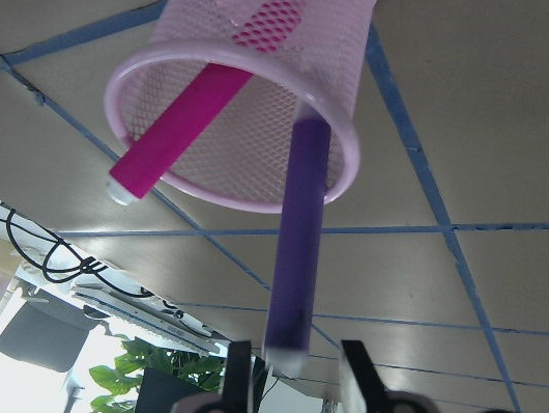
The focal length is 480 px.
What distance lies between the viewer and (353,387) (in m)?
0.138

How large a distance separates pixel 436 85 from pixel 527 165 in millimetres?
87

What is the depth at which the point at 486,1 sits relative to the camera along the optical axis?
0.671 feet

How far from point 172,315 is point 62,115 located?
2.976ft

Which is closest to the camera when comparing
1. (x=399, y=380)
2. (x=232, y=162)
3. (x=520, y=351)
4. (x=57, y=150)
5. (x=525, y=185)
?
(x=232, y=162)

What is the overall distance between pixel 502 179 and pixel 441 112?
0.074 metres

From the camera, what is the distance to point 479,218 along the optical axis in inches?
14.00

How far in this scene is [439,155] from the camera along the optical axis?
11.87 inches

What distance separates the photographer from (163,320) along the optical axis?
48.49 inches

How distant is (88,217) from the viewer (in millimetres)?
538

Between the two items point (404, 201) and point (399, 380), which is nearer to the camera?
point (404, 201)

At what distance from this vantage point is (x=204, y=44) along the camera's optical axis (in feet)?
0.439

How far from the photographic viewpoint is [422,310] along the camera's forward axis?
0.550 m

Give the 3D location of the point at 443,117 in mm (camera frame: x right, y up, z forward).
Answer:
(95, 50, 272)

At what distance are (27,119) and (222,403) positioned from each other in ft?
1.118

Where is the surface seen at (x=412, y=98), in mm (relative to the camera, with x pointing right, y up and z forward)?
(76, 59, 264)

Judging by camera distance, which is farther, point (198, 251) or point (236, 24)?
point (198, 251)

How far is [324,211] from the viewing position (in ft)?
1.310

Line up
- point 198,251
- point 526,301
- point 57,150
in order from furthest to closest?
point 198,251
point 526,301
point 57,150

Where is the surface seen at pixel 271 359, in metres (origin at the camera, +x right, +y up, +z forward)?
(-0.001, -0.046, 0.145)

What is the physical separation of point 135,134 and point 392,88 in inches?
5.79

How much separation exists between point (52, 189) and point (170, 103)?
36.4cm

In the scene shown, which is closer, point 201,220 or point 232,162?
point 232,162
